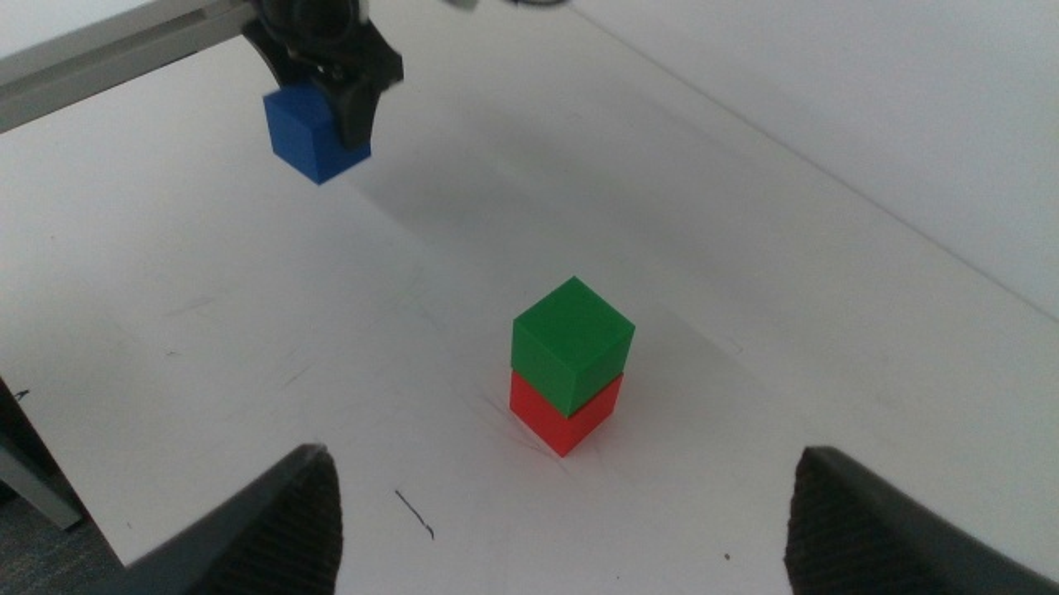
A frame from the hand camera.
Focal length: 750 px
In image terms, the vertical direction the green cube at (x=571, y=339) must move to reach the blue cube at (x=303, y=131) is up.
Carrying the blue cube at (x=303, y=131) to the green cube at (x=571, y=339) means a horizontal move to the right in the frame.
